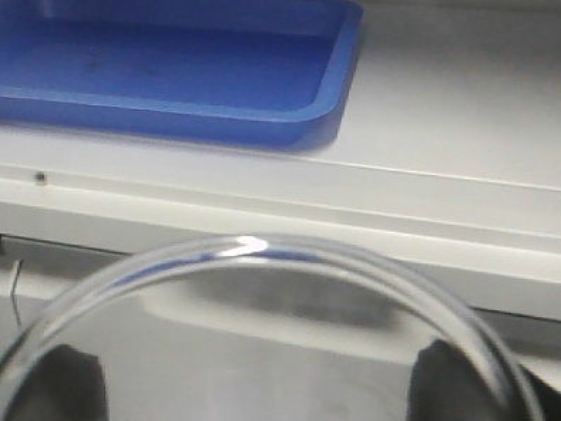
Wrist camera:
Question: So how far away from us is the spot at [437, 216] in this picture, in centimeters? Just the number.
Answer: 38.9

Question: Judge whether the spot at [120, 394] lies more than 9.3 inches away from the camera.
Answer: No

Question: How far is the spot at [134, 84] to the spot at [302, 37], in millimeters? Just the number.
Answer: 171

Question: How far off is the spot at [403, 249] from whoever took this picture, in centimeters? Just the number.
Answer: 36.9

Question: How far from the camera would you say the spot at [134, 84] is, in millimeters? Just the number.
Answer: 537

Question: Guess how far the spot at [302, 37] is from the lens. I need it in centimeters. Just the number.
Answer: 63.0

